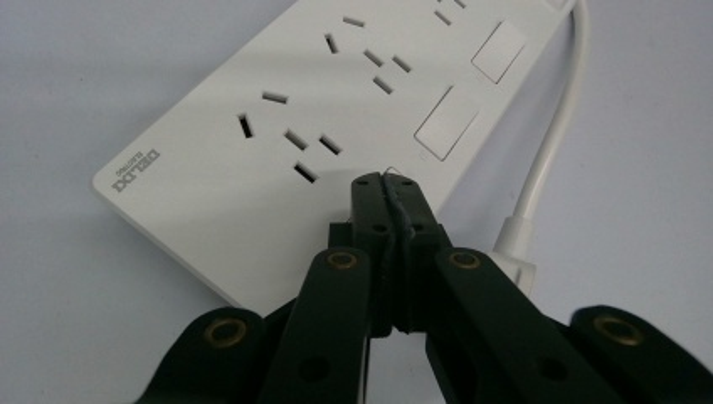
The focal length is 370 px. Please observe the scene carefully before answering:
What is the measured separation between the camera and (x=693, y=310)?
178 mm

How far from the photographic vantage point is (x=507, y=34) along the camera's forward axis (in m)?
0.15

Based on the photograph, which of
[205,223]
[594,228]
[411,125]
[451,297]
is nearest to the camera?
[451,297]

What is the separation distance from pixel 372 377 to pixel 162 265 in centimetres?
8.1

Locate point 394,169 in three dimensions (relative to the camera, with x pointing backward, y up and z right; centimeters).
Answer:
(-12.3, 1.1, 1.3)

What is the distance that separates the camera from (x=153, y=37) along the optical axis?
13.6 cm

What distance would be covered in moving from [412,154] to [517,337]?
0.08 m

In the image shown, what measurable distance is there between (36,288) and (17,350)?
1.7cm

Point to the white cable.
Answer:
[552,133]

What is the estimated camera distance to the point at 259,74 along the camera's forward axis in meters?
0.12

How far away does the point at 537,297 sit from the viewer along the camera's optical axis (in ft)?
0.51

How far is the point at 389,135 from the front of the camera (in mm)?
126

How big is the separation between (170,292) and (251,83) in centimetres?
7.2

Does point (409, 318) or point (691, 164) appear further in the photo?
point (691, 164)

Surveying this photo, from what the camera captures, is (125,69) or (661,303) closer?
(125,69)

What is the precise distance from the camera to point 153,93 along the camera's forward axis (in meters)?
0.13

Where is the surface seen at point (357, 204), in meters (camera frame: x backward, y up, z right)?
(-0.089, -0.001, 0.000)

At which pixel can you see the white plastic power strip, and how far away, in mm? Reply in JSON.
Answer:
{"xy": [337, 108], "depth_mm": 123}

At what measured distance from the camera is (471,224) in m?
0.15
